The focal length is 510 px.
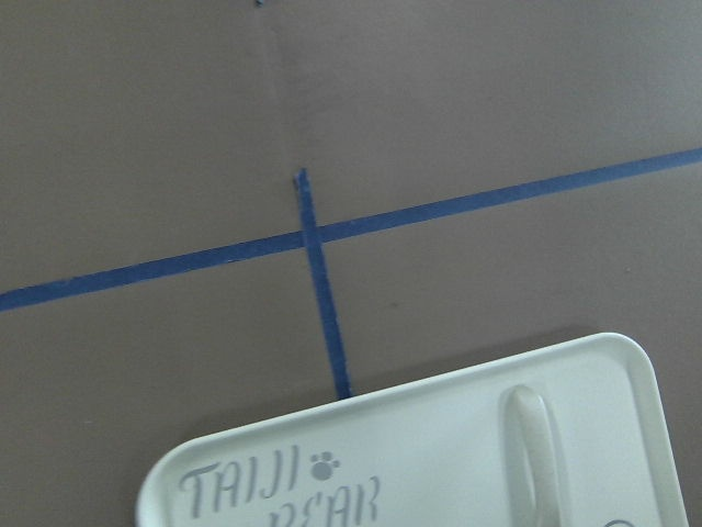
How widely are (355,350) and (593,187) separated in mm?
185

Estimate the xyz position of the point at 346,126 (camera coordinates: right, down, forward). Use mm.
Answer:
(-3, -81, 297)

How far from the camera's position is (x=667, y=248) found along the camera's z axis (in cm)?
33.3

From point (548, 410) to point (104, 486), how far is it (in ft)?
0.834

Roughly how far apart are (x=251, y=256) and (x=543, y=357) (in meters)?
0.186

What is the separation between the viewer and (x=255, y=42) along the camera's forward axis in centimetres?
29.1

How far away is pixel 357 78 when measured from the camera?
300mm

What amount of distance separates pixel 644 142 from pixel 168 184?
0.986 ft

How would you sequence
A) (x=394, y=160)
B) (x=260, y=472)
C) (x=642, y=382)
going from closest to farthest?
(x=260, y=472) → (x=394, y=160) → (x=642, y=382)

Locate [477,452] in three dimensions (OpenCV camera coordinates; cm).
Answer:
(7.5, 11.0, 30.2)

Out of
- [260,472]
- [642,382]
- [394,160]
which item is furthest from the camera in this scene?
[642,382]

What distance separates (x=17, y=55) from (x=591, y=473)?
0.407 meters

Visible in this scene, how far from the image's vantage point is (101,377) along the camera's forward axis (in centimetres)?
26.5

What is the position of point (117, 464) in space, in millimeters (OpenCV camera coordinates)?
(-121, 103, 264)

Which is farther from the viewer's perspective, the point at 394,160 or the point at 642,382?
the point at 642,382

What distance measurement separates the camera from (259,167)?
0.938 ft

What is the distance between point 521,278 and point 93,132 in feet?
0.841

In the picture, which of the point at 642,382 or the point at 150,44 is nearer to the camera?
the point at 150,44

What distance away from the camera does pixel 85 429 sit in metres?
0.262

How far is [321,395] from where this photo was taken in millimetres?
287

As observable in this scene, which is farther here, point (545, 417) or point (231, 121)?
point (545, 417)

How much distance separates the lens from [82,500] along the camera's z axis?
0.259m

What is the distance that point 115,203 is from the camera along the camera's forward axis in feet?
0.887
